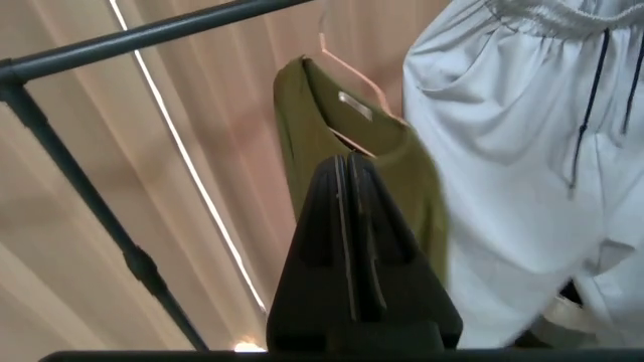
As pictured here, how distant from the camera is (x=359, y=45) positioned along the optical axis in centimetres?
75.0

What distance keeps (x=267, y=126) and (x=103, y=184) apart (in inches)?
14.61

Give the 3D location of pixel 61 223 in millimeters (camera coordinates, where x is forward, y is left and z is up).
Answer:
(694, 547, -90)

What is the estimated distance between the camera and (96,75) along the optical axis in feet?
1.932

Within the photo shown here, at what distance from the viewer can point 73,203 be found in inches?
26.43

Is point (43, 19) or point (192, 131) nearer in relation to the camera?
point (43, 19)

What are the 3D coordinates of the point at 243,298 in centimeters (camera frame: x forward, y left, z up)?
(96.0, 21.8, -34.4)

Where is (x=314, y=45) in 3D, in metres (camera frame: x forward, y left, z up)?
(0.712, 0.006, 0.298)

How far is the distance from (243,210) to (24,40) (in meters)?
0.525

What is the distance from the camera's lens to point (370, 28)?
29.04 inches

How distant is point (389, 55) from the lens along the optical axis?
0.791 meters

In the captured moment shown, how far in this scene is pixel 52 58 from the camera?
365 millimetres

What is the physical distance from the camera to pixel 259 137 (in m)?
0.778

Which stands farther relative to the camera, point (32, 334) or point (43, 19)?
point (32, 334)

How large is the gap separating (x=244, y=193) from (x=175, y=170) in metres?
0.180

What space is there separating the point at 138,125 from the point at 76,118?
0.335ft

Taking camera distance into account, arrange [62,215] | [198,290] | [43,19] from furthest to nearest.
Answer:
[198,290], [62,215], [43,19]

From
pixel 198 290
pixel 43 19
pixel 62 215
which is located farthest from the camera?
pixel 198 290

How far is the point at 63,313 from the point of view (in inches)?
31.82

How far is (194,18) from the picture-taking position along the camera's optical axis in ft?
1.314

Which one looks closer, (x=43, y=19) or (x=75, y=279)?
(x=43, y=19)

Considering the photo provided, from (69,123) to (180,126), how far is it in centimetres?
19.3

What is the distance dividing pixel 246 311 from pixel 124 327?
33.4cm
